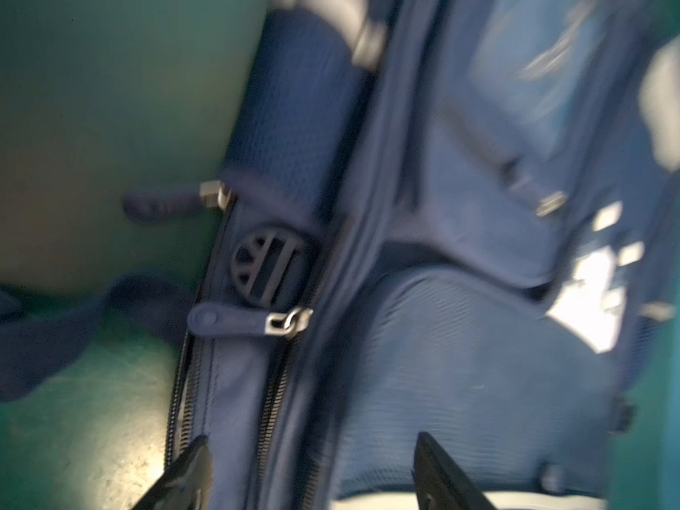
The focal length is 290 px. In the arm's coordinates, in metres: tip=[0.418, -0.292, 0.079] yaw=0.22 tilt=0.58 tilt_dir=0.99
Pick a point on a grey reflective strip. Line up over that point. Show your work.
Grey reflective strip: at (361, 32)
Going straight down, the gripper lands at: (292, 395)
Gap right in the image ~ 0.029 m
Gap up in the image ~ 0.135 m
Image right, in the arm's axes = (cos(yaw), sin(yaw)) = (cos(0.22), sin(0.22)) = (0.976, 0.218)
Image up, in the arm's axes = (-sin(yaw), cos(yaw)) = (-0.218, 0.976)
Move = gap right * image right + gap up * image up = 0.029 * (0.976, 0.218) + 0.135 * (-0.218, 0.976) = (-0.001, 0.138) m
New position = tip + move = (0.418, -0.292) + (-0.001, 0.138) = (0.417, -0.154) m
Length of the move = sqrt((-0.001)**2 + 0.138**2) = 0.138 m
Already lined up (within 0.02 m)? 0.138 >= 0.02, so no
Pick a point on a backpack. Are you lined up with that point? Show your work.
Backpack: at (446, 190)
Going straight down, the gripper lands at: (292, 395)
Gap right in the image ~ 0.062 m
Gap up in the image ~ 0.077 m
Image right, in the arm's axes = (cos(yaw), sin(yaw)) = (cos(0.22), sin(0.22)) = (0.976, 0.218)
Image up, in the arm's axes = (-sin(yaw), cos(yaw)) = (-0.218, 0.976)
Move = gap right * image right + gap up * image up = 0.062 * (0.976, 0.218) + 0.077 * (-0.218, 0.976) = (0.044, 0.089) m
New position = tip + move = (0.418, -0.292) + (0.044, 0.089) = (0.462, -0.203) m
Length of the move = sqrt(0.044**2 + 0.089**2) = 0.099 m
Lined up (within 0.02 m)? 0.099 >= 0.02, so no
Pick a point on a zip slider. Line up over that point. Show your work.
Zip slider: at (220, 321)
Going straight down, the gripper lands at: (292, 395)
Gap right in the image ~ -0.027 m
Gap up in the image ~ 0.032 m
Image right, in the arm's axes = (cos(yaw), sin(yaw)) = (cos(0.22), sin(0.22)) = (0.976, 0.218)
Image up, in the arm's axes = (-sin(yaw), cos(yaw)) = (-0.218, 0.976)
Move = gap right * image right + gap up * image up = -0.027 * (0.976, 0.218) + 0.032 * (-0.218, 0.976) = (-0.033, 0.025) m
New position = tip + move = (0.418, -0.292) + (-0.033, 0.025) = (0.385, -0.267) m
Length of the move = sqrt((-0.033)**2 + 0.025**2) = 0.041 m
Already lined up (within 0.02 m)? 0.041 >= 0.02, so no
